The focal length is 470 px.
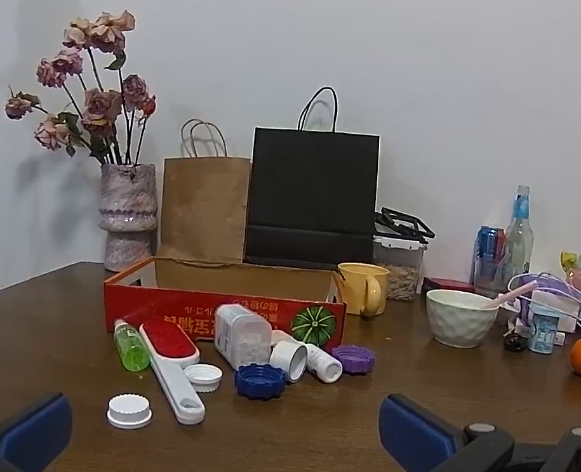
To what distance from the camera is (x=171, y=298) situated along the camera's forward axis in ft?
2.001

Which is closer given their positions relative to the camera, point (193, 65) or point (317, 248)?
point (317, 248)

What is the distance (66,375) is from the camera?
0.472 metres

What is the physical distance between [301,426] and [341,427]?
0.128 feet

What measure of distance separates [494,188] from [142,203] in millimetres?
785

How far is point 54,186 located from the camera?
3.682 feet

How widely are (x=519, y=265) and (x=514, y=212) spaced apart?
0.379ft

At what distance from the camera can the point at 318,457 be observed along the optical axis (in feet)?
1.216

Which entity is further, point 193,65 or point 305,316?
point 193,65

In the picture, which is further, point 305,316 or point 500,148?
point 500,148

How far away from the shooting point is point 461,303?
752 mm

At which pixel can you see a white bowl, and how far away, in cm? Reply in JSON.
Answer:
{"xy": [461, 317], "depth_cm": 66.3}

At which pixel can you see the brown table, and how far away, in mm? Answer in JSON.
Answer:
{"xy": [4, 336], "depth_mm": 554}

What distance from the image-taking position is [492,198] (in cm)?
101.0

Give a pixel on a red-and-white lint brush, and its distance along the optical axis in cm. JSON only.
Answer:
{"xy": [173, 368], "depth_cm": 47.7}

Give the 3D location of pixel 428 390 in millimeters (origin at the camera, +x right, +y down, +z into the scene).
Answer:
(168, 178, 525)

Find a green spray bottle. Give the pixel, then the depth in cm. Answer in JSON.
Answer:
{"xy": [131, 349], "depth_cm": 50.1}

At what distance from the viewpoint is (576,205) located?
0.983 metres

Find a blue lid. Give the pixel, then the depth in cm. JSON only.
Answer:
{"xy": [260, 380], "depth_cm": 48.0}

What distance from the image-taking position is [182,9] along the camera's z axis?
103.5 cm

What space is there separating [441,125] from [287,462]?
2.786 ft

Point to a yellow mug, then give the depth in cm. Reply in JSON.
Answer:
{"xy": [363, 288], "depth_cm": 80.8}

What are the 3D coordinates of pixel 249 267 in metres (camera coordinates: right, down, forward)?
(-0.072, 0.056, 0.836)
